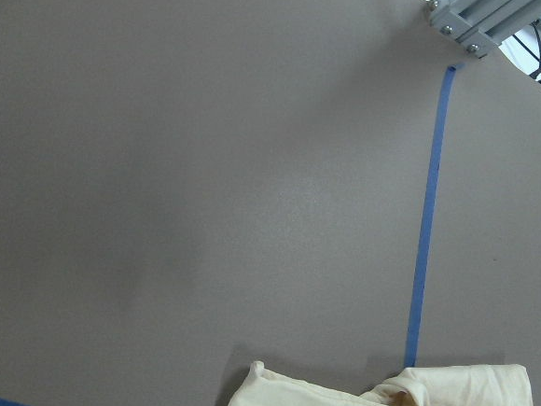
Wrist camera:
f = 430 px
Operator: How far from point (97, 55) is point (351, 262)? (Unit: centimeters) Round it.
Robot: ~21 centimeters
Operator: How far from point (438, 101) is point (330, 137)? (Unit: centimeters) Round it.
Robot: ~13 centimeters
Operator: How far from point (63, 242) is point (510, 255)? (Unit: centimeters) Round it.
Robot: ~34 centimeters
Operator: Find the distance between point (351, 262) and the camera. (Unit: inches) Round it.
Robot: ~12 inches
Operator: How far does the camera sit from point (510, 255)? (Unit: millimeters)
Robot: ~367 millimeters
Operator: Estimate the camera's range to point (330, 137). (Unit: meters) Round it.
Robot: ~0.32 meters
